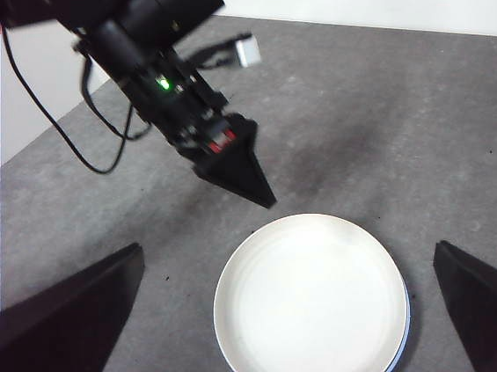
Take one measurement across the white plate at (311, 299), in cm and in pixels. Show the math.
True size ≈ 20.5 cm
Edges: (215, 292), (405, 292)
Size in the image = 405 - 215 = 190 px
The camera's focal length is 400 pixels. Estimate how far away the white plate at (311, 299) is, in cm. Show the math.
Depth = focal length · true size / size in the image = 400 · 20.5 / 190 = 43.2 cm
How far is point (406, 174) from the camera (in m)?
0.541
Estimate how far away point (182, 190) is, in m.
0.609
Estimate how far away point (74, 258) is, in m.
0.562
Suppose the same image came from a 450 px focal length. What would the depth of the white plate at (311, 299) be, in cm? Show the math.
Depth = focal length · true size / size in the image = 450 · 20.5 / 190 = 48.6 cm
